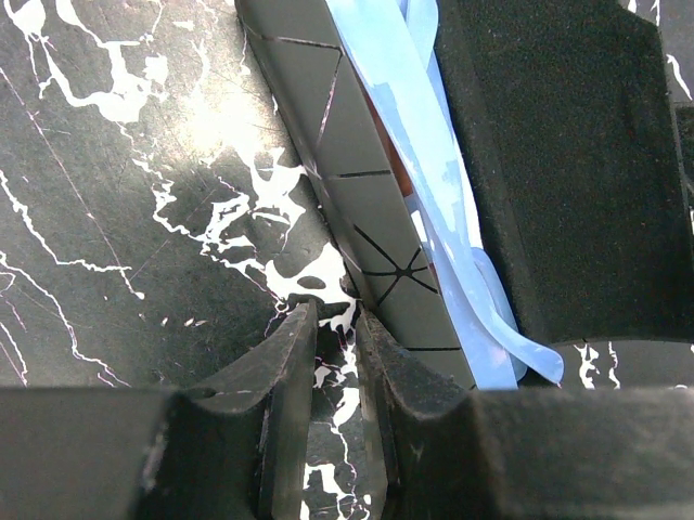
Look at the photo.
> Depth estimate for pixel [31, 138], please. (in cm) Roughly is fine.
12 cm
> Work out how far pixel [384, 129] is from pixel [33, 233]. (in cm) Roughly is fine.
11 cm
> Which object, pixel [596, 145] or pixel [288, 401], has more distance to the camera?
pixel [596, 145]
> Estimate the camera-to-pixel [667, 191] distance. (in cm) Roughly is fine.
13 cm
